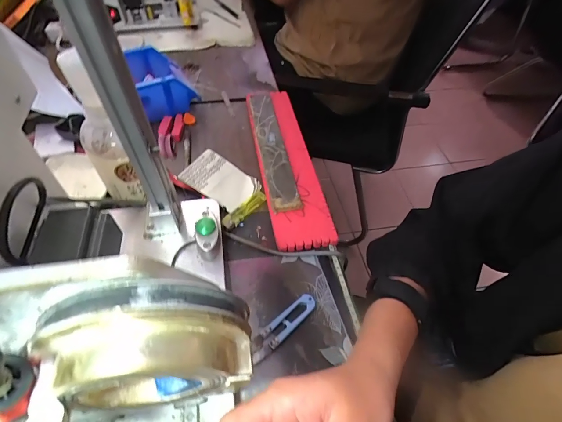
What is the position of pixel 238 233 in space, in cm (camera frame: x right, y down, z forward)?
(-5.7, 3.0, 42.5)

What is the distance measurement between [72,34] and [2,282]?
164 mm

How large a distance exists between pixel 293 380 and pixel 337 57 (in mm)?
716

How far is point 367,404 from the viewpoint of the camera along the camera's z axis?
7.89 inches

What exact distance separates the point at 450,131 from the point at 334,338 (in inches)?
61.43

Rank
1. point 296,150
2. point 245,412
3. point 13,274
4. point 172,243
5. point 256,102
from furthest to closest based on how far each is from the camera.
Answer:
1. point 256,102
2. point 296,150
3. point 172,243
4. point 245,412
5. point 13,274

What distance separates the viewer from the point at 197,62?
672 millimetres

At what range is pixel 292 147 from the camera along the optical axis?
51.8 cm

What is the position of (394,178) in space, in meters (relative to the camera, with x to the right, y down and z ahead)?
(0.487, -0.138, 1.359)

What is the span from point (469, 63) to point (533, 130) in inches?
25.72

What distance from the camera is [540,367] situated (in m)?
0.254

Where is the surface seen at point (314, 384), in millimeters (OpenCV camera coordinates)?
(21, 112, 205)

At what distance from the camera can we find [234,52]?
68.7cm

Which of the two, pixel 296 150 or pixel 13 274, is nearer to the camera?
pixel 13 274

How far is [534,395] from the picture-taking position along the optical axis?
0.264 metres

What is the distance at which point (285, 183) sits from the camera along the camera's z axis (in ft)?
1.524

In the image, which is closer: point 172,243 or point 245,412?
point 245,412

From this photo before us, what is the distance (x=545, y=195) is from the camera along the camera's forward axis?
0.271m

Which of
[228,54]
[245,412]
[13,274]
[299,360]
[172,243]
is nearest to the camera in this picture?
[13,274]

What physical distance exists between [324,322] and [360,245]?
85.1cm

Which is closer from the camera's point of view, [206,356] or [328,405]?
[206,356]

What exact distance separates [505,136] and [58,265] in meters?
1.864

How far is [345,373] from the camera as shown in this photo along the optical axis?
21.8 centimetres
